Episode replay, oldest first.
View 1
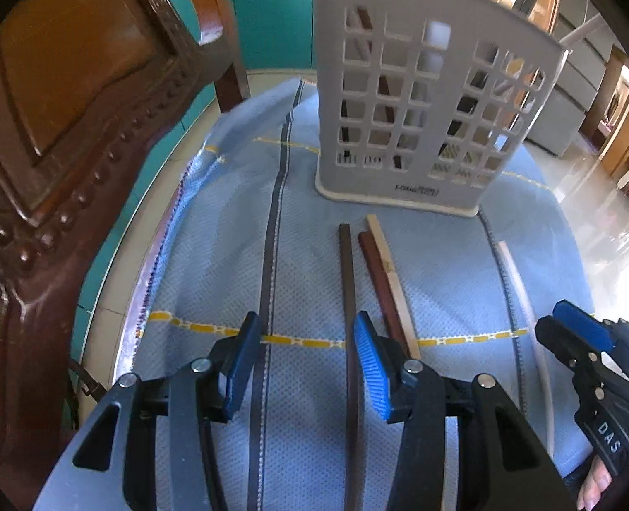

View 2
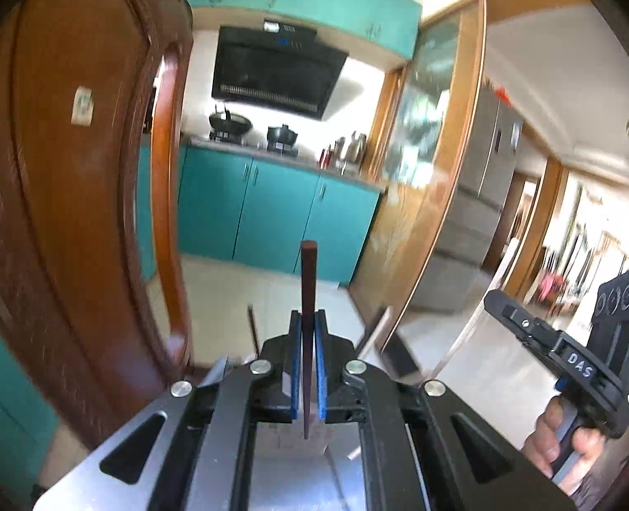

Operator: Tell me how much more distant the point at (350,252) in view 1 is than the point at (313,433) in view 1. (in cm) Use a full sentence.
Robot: From the camera, the point at (350,252) in view 1 is more distant than the point at (313,433) in view 1 by 5.6 cm.
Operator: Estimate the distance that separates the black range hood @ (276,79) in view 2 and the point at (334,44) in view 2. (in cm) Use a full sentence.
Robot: The distance separating the black range hood @ (276,79) in view 2 and the point at (334,44) in view 2 is roughly 57.6 cm.
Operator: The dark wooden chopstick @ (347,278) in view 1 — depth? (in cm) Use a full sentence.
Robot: The camera's distance to the dark wooden chopstick @ (347,278) in view 1 comes out to 16.2 cm.
